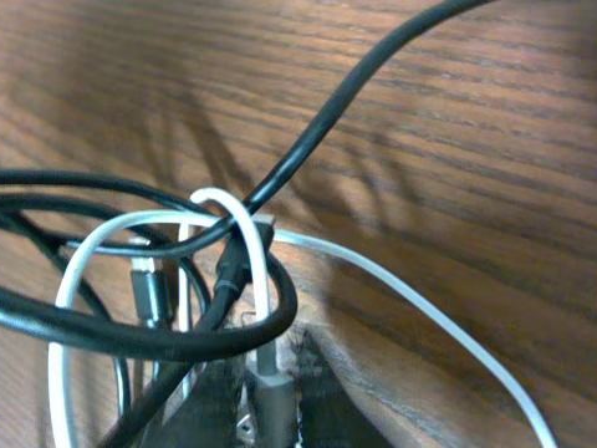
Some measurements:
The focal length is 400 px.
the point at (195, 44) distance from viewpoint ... 159 millimeters.
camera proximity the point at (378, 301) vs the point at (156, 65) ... The point at (378, 301).
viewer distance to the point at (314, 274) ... 132 millimeters.
